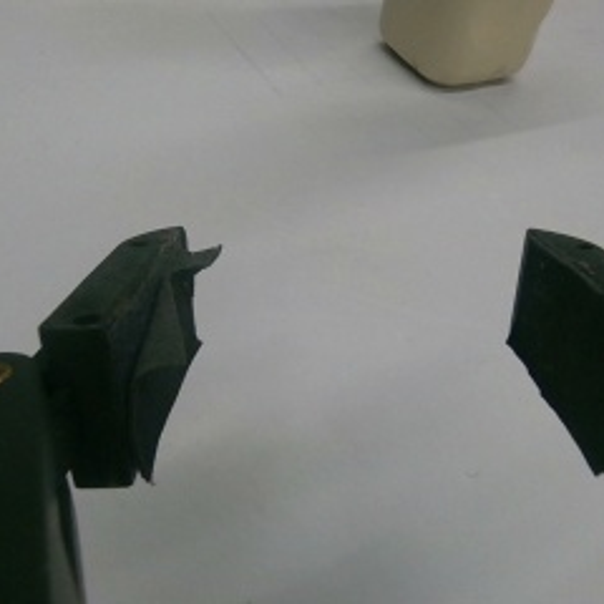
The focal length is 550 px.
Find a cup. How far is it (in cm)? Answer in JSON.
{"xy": [464, 39], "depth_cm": 31.0}
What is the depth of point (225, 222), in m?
0.23
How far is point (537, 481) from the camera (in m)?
0.18
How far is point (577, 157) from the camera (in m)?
0.31
